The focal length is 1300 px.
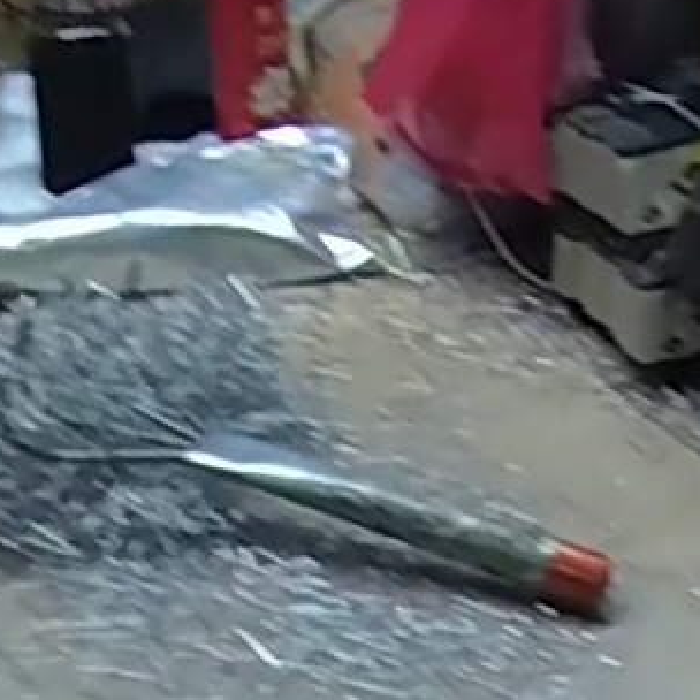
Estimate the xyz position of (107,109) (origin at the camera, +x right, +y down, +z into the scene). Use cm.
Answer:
(-19.8, -19.6, 105.3)

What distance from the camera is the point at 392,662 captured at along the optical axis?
57.8 cm

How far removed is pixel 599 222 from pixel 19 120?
0.597 m

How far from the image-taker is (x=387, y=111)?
36.19 inches

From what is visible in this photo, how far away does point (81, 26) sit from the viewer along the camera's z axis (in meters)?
1.001

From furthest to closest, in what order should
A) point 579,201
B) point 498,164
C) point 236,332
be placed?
point 498,164, point 579,201, point 236,332

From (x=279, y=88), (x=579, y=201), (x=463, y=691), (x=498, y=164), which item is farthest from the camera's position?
(x=279, y=88)

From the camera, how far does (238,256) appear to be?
35.10 inches

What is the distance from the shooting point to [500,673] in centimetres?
56.9

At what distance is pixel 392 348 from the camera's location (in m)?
0.801

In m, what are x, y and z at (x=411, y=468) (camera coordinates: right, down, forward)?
(0.032, 0.063, 0.693)

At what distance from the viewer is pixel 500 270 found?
2.930ft

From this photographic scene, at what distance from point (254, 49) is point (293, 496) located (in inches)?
19.11

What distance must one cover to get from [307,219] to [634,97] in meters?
0.238

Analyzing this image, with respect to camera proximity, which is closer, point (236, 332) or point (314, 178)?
point (236, 332)

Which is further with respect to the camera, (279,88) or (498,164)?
(279,88)

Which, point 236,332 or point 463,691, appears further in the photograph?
point 236,332

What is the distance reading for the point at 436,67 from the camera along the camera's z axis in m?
0.865

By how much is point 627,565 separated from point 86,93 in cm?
61.4

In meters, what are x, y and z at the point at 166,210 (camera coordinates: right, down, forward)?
(-0.125, -0.095, 0.882)

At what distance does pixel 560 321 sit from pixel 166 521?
1.088ft

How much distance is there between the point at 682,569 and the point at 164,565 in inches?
9.92

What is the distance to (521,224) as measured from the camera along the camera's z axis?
2.910 feet
